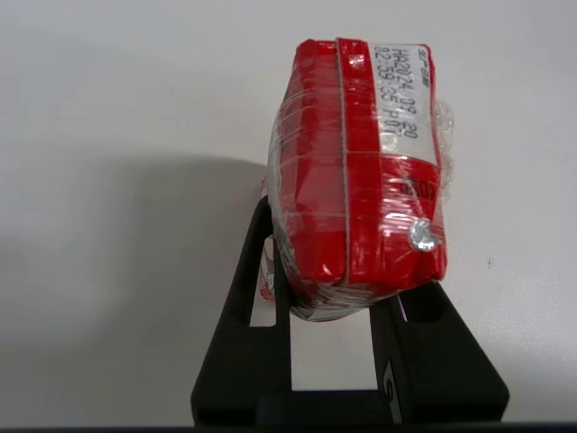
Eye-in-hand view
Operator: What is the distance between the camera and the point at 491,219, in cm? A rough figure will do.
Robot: 17 centimeters
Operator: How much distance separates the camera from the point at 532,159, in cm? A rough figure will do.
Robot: 18 centimeters
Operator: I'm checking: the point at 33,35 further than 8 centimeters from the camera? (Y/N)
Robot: Y
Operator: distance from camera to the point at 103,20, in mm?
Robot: 169 millimeters
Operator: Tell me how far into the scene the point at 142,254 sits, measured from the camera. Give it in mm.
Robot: 148 millimeters
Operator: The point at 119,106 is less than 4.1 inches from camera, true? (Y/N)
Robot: N
